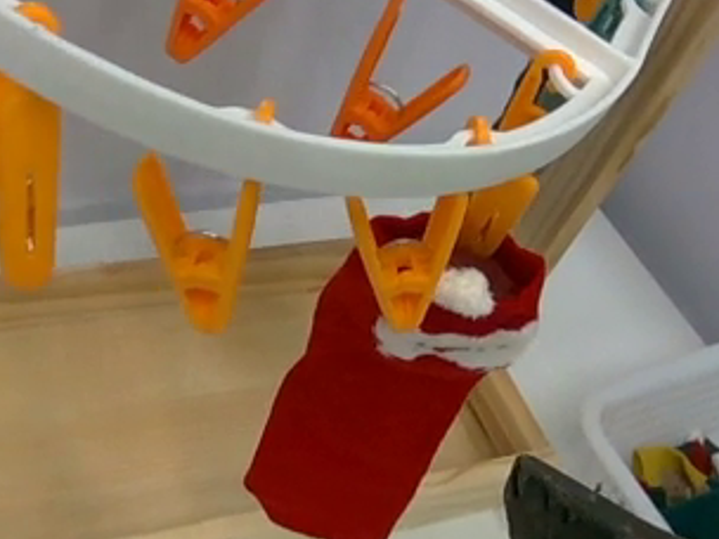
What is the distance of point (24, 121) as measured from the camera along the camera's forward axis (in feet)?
0.713

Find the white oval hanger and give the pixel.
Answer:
(287, 150)

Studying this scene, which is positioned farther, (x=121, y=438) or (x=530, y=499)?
(x=121, y=438)

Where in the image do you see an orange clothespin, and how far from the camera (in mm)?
(407, 265), 278 mm

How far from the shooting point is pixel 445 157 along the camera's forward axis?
234mm

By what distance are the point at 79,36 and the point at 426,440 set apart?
431 millimetres

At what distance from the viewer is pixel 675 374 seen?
70.4 centimetres

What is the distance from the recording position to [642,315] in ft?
2.963

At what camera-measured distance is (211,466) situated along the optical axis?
63.9cm

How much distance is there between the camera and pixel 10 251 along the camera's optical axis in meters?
0.241

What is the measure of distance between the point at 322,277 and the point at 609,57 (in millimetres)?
501

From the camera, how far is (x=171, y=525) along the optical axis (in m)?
0.597

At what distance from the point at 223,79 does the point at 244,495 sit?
0.339 meters

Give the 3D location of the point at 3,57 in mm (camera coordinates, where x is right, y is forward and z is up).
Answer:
(-79, 201, 47)

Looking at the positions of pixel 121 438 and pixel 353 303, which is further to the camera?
pixel 121 438

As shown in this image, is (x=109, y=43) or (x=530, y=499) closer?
(x=530, y=499)

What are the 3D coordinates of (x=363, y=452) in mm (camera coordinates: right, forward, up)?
(1, 408, -81)

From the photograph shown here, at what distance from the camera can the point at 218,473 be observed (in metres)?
0.637

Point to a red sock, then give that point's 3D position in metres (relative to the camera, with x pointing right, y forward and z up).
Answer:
(372,419), at (0.005, 0.392, -0.064)

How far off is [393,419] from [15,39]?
0.239 metres
